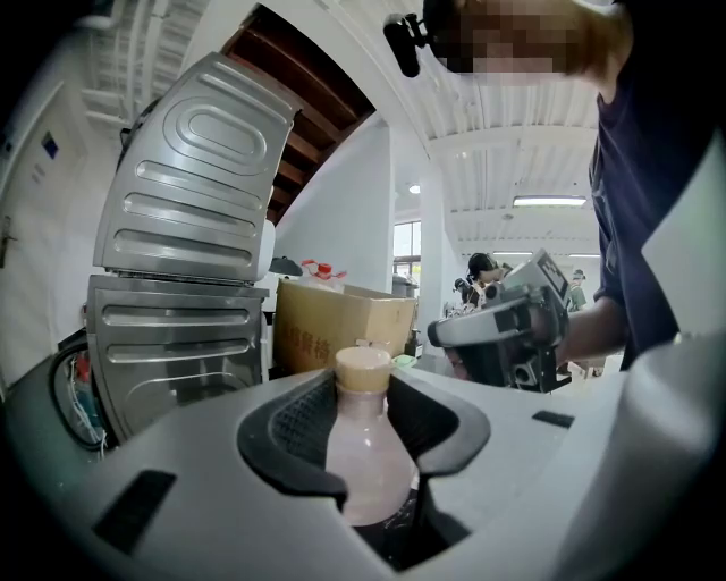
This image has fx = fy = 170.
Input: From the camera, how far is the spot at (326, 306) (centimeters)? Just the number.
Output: 62.4
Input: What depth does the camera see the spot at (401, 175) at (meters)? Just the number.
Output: 2.175
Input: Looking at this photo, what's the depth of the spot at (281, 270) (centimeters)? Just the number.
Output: 120.9
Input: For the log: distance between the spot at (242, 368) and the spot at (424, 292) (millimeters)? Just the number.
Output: 1742
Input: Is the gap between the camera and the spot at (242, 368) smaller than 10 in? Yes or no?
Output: no
